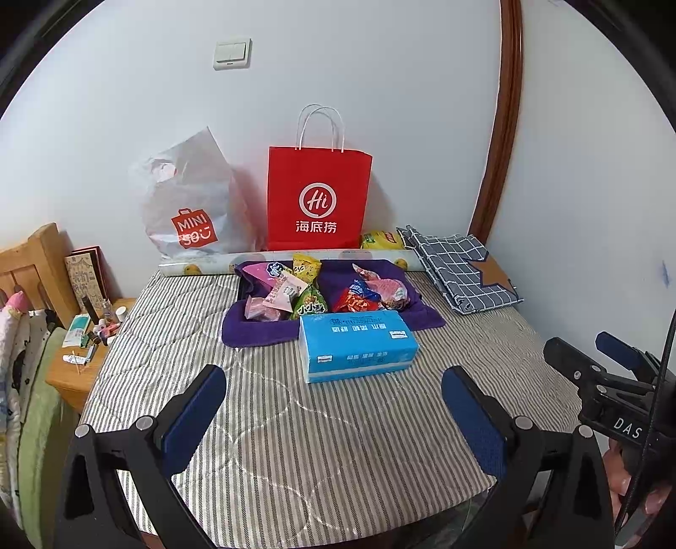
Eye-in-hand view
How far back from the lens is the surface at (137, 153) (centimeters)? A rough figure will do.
45 cm
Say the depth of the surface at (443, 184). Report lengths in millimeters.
702 mm
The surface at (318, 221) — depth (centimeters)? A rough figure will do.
59 cm
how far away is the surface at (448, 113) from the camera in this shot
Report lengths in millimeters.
560 mm
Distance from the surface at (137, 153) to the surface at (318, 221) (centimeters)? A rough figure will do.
53 cm
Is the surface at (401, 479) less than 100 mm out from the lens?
nope
